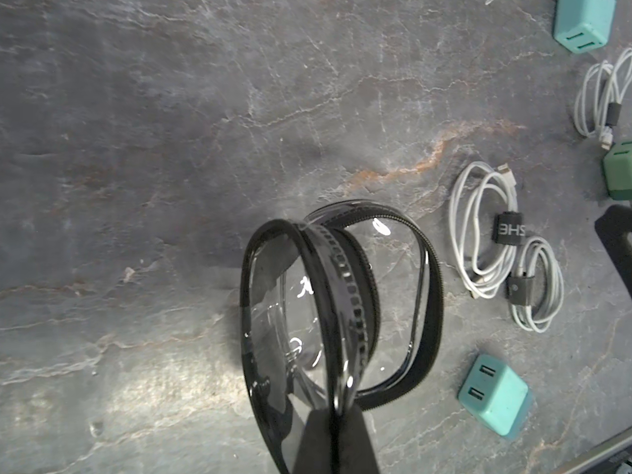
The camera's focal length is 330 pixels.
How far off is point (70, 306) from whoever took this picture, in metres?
Point (70, 306) sits about 0.140 m away.
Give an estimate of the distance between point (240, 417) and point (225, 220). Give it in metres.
approx 0.097 m
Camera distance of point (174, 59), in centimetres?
That's 15.1 cm.
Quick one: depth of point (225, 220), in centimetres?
Estimated at 16.6 cm.
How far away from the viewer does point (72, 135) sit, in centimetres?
Depth: 13.7 cm.
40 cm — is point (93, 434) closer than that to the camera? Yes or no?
Yes.
